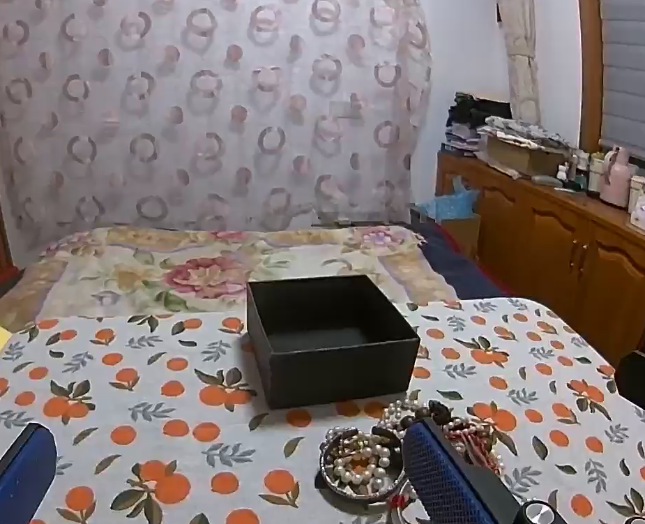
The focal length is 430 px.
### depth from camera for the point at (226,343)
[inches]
About 16.5 inches.

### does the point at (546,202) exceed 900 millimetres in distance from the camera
Yes.

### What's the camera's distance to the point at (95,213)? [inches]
It's 79.7 inches away.

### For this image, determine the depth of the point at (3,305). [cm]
The depth is 87.1 centimetres.

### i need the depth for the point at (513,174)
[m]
That's 1.823 metres.

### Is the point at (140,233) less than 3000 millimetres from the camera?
Yes.

